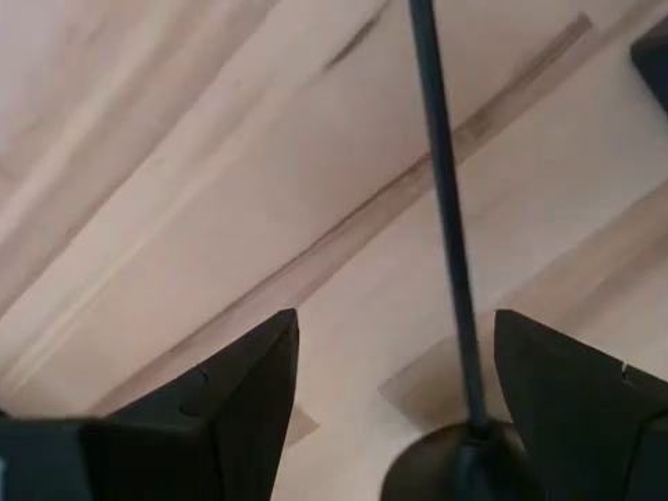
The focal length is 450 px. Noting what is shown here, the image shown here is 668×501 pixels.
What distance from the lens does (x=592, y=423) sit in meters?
0.067

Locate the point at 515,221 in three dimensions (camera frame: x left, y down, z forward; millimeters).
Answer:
(-56, -9, 135)

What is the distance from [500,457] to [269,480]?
10.3 centimetres

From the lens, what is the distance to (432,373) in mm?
157

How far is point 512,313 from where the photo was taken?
101mm

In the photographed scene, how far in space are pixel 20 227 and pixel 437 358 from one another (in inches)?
5.93

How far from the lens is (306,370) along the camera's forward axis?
164mm

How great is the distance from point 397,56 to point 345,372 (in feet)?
0.346

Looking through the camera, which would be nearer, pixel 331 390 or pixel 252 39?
pixel 252 39

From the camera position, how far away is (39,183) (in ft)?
0.501

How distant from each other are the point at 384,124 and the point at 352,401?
99 mm

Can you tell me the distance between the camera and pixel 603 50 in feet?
0.382

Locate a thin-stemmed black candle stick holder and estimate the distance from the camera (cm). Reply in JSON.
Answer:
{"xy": [452, 238], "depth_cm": 14.0}

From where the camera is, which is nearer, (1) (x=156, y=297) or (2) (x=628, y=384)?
(2) (x=628, y=384)

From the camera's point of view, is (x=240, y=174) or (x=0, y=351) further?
(x=0, y=351)

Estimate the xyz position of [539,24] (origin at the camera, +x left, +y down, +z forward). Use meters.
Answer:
(-0.055, -0.060, 0.117)

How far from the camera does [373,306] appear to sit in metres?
0.151

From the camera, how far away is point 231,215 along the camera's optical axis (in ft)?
0.485
